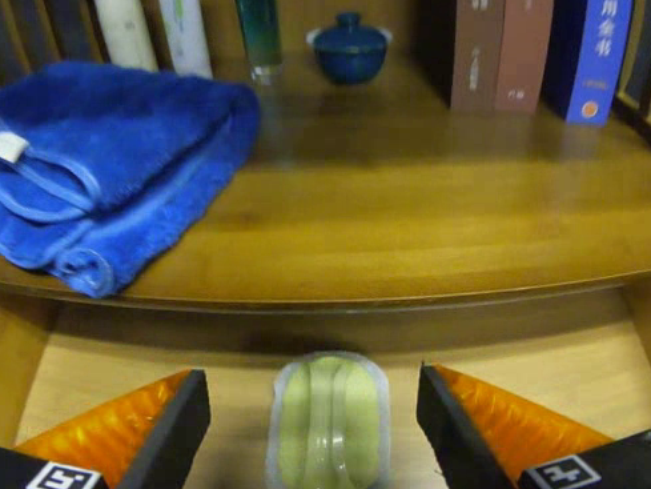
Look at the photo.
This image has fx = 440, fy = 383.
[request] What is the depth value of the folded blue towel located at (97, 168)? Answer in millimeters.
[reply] 186
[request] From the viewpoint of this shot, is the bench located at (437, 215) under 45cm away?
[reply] yes
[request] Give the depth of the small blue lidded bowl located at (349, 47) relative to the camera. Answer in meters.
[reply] 0.310
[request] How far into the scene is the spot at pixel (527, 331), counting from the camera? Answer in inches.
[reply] 11.6
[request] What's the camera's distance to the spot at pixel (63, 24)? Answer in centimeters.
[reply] 32.6
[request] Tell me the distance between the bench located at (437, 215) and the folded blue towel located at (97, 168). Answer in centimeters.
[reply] 17.7
